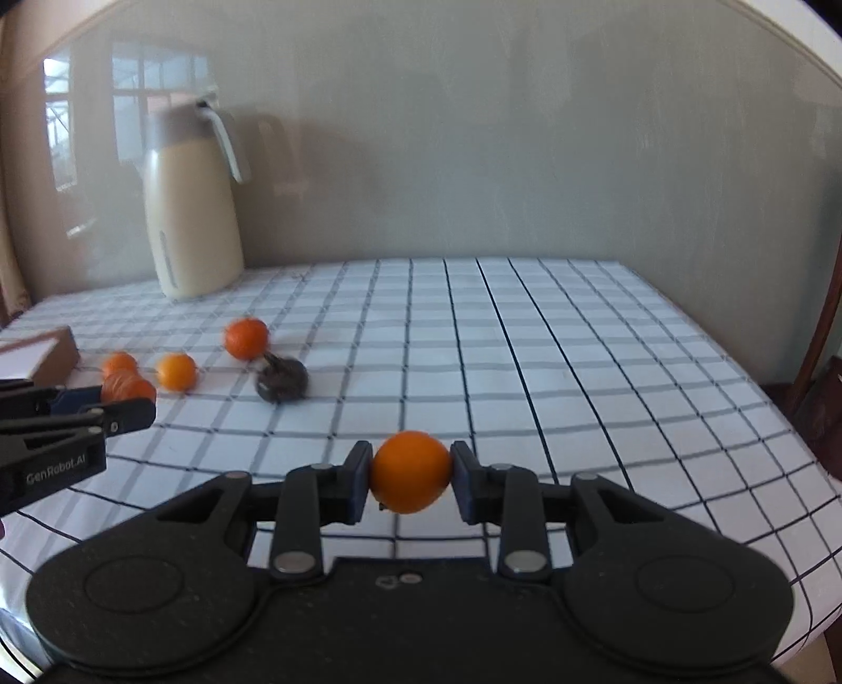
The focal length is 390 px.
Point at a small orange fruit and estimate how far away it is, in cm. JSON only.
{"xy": [413, 466], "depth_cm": 12.6}
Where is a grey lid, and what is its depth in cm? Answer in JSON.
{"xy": [179, 124], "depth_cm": 37.0}
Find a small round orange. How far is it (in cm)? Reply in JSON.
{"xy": [121, 359], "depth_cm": 29.9}
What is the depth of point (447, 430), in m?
0.267
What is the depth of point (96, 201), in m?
0.513
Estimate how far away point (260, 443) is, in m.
0.257
